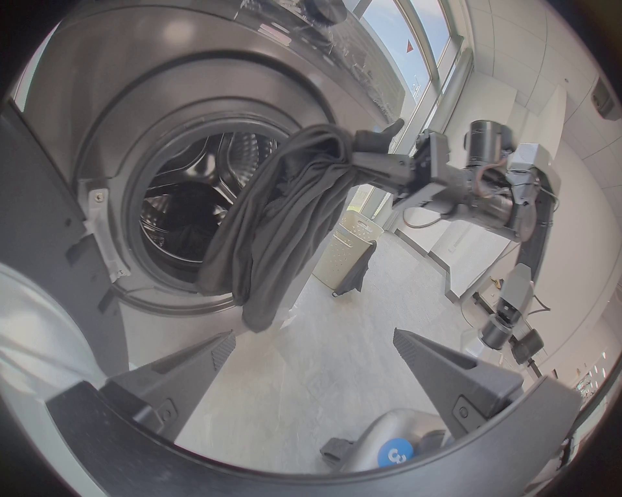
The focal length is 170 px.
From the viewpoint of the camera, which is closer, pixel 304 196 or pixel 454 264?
pixel 304 196

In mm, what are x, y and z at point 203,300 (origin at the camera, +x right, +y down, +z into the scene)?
(-217, 106, 298)

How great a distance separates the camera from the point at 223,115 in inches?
5.35

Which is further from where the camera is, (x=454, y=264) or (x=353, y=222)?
(x=454, y=264)

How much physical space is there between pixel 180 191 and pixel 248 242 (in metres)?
0.38

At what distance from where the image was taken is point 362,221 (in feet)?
3.34

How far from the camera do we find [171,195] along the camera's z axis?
0.37 metres

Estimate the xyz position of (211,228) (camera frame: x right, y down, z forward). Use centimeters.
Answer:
(-31.1, -6.5, 48.1)

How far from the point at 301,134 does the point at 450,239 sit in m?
2.65

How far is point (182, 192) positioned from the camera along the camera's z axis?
386 mm

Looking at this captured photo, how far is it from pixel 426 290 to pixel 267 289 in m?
1.65

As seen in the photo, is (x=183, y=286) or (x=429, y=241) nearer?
(x=183, y=286)

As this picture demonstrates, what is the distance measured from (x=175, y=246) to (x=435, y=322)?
1.54 meters

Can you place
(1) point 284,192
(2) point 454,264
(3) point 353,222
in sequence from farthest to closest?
1. (2) point 454,264
2. (3) point 353,222
3. (1) point 284,192

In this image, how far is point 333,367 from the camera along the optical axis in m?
0.55

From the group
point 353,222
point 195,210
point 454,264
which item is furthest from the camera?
point 454,264

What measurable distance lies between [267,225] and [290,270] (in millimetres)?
55

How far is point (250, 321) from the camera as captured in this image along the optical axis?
0.695 ft

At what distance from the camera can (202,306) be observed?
0.30 m

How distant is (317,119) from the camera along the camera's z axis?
211mm

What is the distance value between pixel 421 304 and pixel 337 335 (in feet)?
2.87

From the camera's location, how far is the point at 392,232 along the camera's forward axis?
2.19 metres

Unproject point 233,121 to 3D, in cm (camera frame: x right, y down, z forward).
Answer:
(-8.4, -14.1, 14.6)
